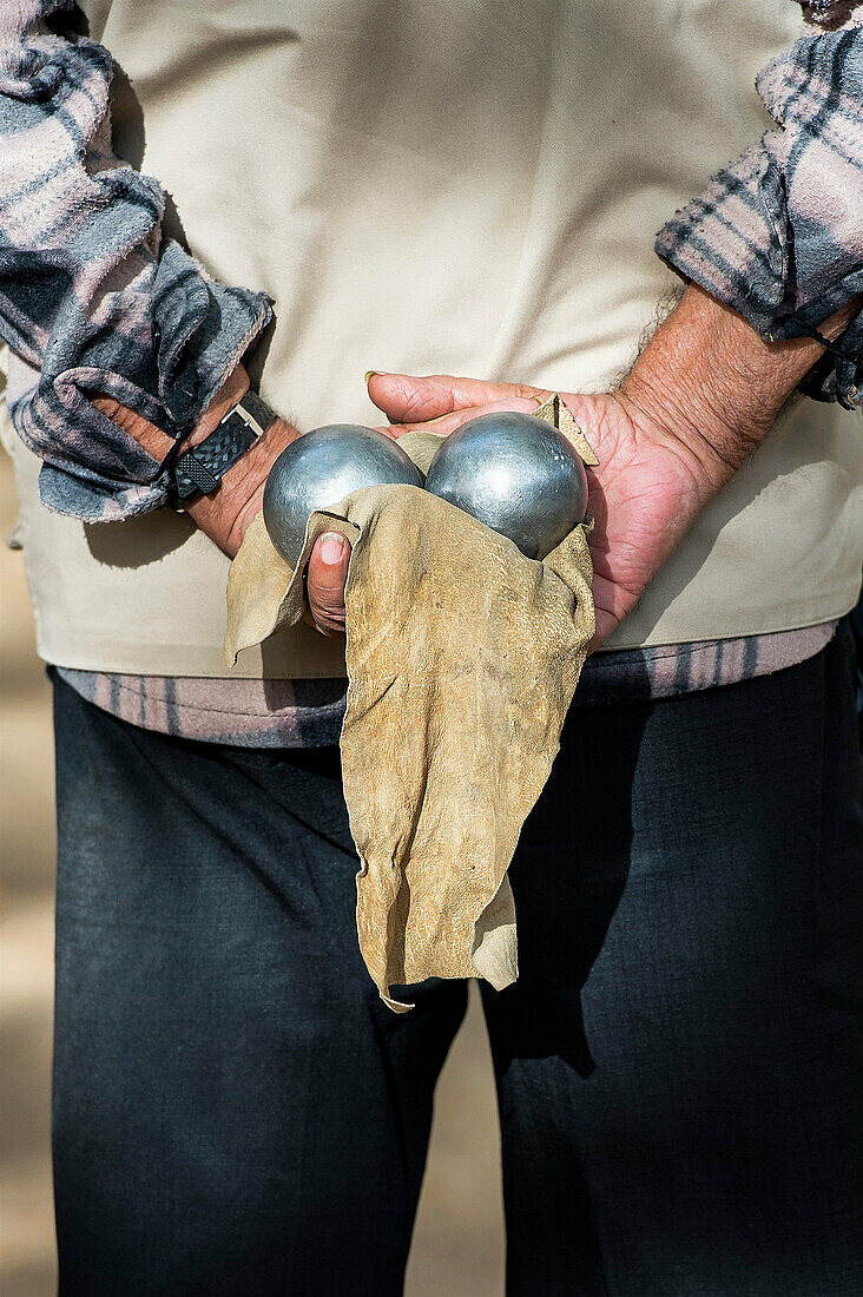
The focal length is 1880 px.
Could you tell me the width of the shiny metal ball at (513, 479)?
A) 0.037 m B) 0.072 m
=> B) 0.072 m
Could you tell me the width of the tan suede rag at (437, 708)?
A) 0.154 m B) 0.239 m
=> A) 0.154 m
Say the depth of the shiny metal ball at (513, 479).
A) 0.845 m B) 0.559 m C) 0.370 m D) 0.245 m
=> A) 0.845 m
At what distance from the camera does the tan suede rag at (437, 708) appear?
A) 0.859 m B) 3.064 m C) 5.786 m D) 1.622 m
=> A) 0.859 m
